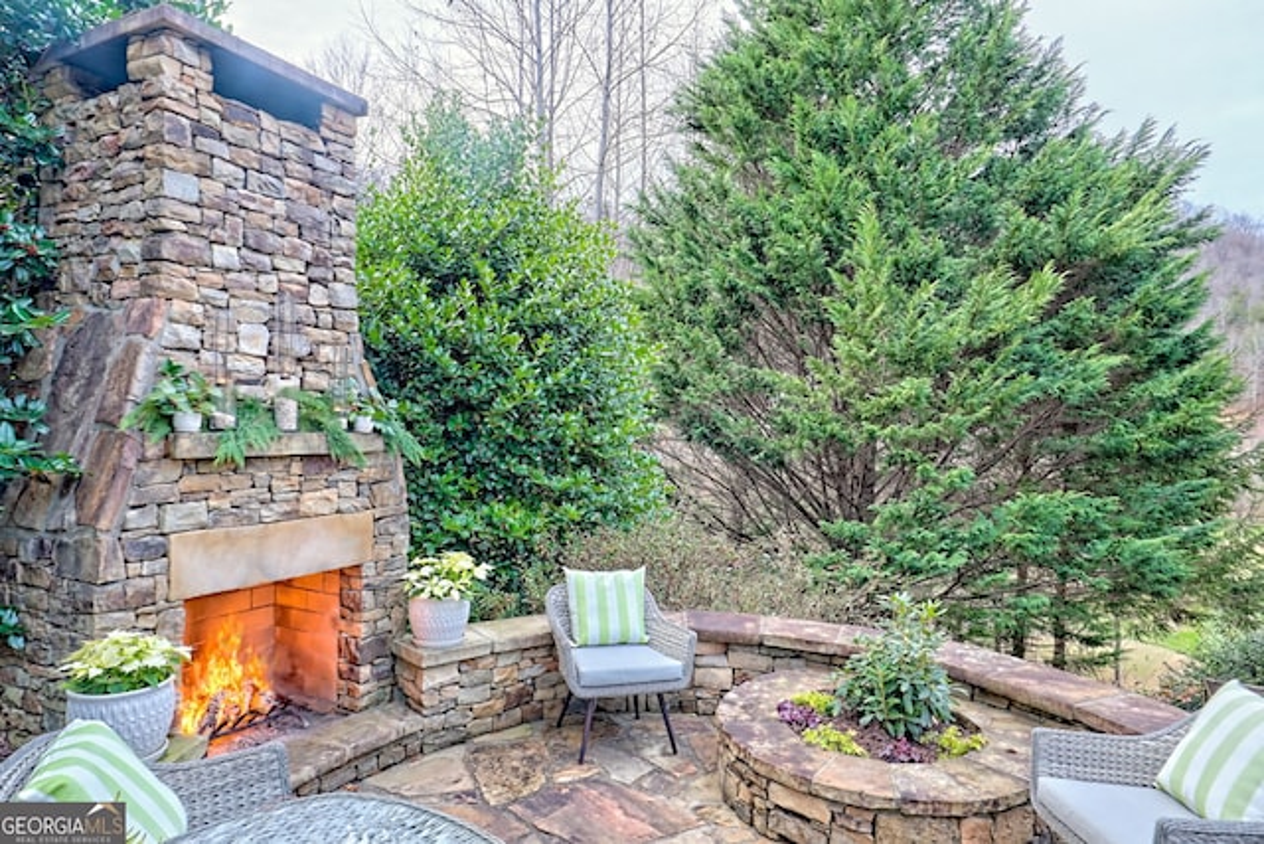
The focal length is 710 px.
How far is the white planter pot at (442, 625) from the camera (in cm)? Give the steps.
Endpoints: (408, 617), (469, 617)
Actual size ≈ 34.3 cm
Size in the image = 469 - 408 = 61 px
Depth = focal length × actual size / size in the image = 710 × 34.3 / 61 = 399.2 cm
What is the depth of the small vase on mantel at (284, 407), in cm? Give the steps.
Endpoints: (285, 377), (285, 431)
Actual size ≈ 27.5 cm
Size in the image = 431 - 377 = 54 px
Depth = focal length × actual size / size in the image = 710 × 27.5 / 54 = 361.6 cm
